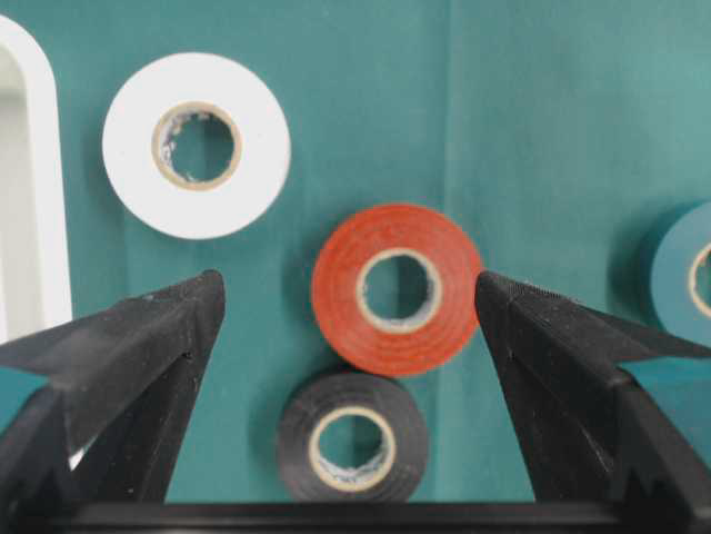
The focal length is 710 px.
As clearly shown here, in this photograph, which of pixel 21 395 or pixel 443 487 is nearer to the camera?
pixel 21 395

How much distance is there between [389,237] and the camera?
301 mm

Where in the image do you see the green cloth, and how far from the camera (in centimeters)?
(578, 134), 32.2 centimeters

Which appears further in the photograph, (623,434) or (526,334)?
(526,334)

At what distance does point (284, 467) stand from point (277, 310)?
0.069 metres

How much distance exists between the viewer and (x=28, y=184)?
0.310 m

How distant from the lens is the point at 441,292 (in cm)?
30.4

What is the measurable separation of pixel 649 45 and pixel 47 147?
0.263m

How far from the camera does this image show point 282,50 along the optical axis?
31.3 cm

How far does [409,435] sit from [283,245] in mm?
101

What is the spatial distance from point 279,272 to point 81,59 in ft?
0.417

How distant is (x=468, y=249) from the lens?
30.3 cm

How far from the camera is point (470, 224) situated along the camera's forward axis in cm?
32.2

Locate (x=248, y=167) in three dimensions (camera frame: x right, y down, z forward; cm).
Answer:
(-4.1, -4.0, 29.8)

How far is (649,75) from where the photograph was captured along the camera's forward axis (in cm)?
32.1

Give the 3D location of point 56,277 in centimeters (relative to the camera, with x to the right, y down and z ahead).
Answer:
(-11.3, 0.6, 27.5)

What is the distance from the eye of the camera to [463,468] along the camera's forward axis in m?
0.331

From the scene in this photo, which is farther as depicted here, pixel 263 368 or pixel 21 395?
pixel 263 368
